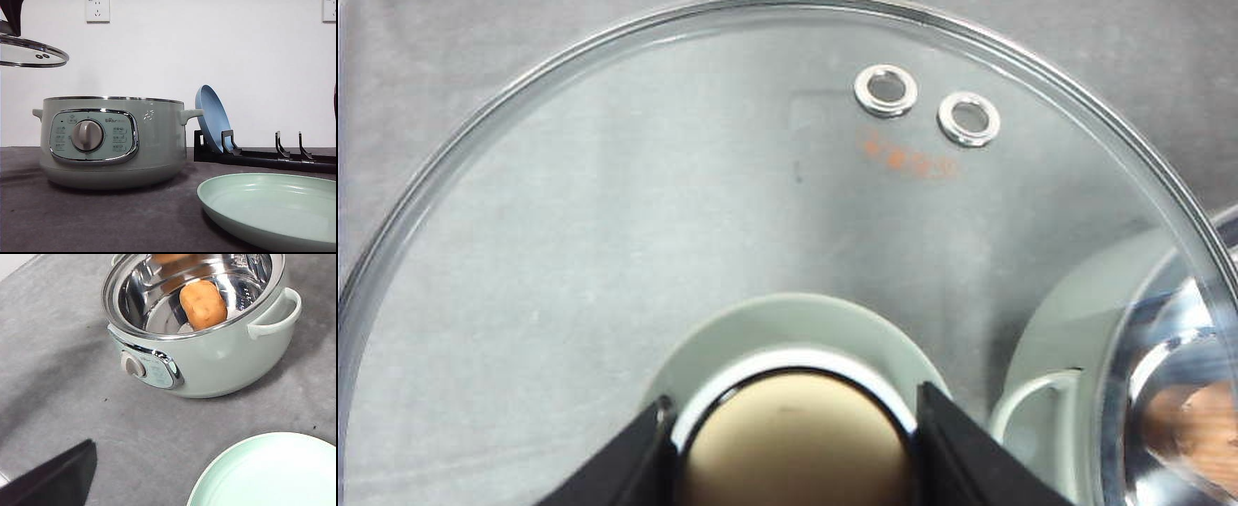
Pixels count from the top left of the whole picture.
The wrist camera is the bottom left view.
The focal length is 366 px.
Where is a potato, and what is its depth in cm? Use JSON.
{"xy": [204, 303], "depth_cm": 47.9}
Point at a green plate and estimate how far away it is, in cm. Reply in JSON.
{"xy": [281, 501], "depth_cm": 38.6}
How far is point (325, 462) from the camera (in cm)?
39.6
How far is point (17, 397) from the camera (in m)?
0.58
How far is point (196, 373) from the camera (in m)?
0.43
